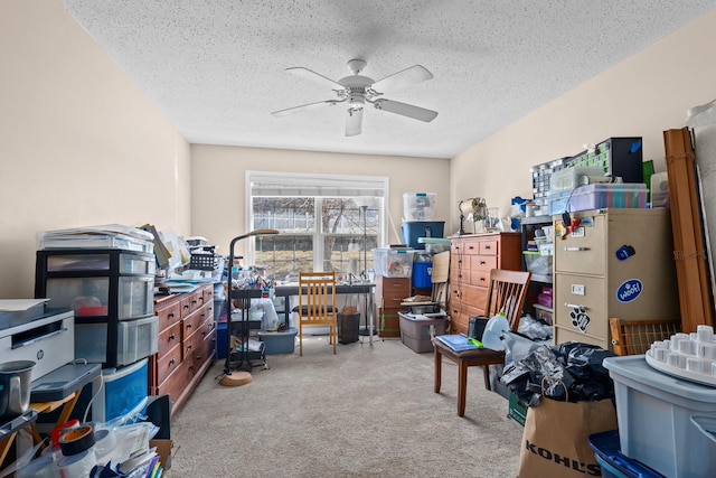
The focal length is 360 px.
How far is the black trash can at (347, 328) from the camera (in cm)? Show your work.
Opposite edges: (348, 314), (348, 344)
Physical size ≈ 35.2 cm
Apparent size = 344 - 314 = 30 px
Distance from the camera = focal length × physical size / apparent size = 360 × 35.2 / 30 = 422.4 cm
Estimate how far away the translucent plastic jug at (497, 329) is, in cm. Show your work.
Opposite edges: (502, 312), (491, 349)
Physical size ≈ 26.1 cm
Apparent size = √((502 - 491)² + (349 - 312)²) = 39 px
Distance from the camera = focal length × physical size / apparent size = 360 × 26.1 / 39 = 240.9 cm
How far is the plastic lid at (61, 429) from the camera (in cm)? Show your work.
Opposite edges: (51, 444), (77, 418)
Physical size ≈ 12.1 cm
Apparent size = √((77 - 51)² + (444 - 418)²) = 37 px
Distance from the camera = focal length × physical size / apparent size = 360 × 12.1 / 37 = 117.7 cm
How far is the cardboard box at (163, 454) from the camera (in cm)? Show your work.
Opposite edges: (165, 439), (165, 470)
Physical size ≈ 13.8 cm
Apparent size = 470 - 439 = 31 px
Distance from the camera = focal length × physical size / apparent size = 360 × 13.8 / 31 = 160.3 cm
